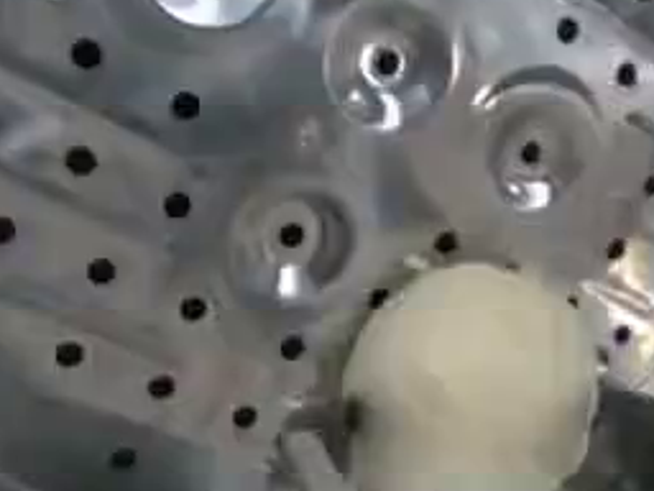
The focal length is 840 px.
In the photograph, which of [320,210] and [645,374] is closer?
[320,210]

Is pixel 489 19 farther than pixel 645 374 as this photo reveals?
No

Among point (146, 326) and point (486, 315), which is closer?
point (486, 315)

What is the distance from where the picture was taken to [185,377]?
22.4cm

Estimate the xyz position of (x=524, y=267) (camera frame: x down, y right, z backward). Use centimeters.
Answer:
(0.6, 5.8, -24.0)

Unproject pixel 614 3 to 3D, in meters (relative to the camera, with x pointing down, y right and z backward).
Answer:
(-0.068, 0.081, -0.224)

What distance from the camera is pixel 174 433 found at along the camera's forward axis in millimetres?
227

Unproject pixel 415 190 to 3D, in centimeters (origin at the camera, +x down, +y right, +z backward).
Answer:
(-1.5, 2.4, -22.2)

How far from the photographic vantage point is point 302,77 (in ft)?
0.682

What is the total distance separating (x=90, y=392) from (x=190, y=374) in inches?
0.95

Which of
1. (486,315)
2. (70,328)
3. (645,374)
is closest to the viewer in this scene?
(486,315)

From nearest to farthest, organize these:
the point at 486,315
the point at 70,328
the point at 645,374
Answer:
1. the point at 486,315
2. the point at 70,328
3. the point at 645,374

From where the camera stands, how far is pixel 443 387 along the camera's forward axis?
0.183 metres

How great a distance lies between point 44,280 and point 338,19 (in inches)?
3.69

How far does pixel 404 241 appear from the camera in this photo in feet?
0.745

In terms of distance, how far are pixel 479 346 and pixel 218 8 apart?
9.9cm

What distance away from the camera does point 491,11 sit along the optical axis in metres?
0.215

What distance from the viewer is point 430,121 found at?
218 millimetres

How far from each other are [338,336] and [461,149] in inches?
2.40

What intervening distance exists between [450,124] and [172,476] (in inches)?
4.67

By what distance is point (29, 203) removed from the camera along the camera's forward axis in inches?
7.98

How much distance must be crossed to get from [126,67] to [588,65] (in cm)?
12.3

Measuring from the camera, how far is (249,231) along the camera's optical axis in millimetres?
217
